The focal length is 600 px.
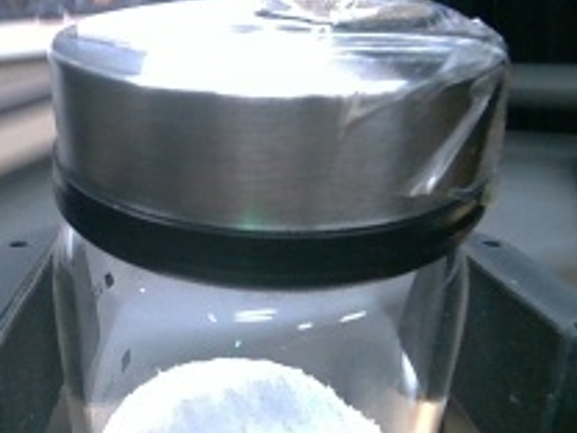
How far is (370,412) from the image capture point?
3.26 inches

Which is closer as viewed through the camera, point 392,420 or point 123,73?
point 123,73

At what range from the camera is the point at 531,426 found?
8.7 cm

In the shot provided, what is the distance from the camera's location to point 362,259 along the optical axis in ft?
0.226

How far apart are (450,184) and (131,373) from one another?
46 millimetres

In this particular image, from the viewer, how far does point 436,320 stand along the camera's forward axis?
0.086 meters

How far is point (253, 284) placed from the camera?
0.068 m

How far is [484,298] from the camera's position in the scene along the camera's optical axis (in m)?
0.096

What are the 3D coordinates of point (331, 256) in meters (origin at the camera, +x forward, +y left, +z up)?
(0.068, -0.004, -0.004)

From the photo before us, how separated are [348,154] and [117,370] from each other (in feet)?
0.141

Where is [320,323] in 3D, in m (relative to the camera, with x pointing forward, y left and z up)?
(0.073, -0.004, -0.013)

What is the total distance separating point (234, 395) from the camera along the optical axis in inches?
3.00

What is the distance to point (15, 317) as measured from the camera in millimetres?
75

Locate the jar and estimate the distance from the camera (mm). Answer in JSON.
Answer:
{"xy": [264, 176], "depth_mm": 63}
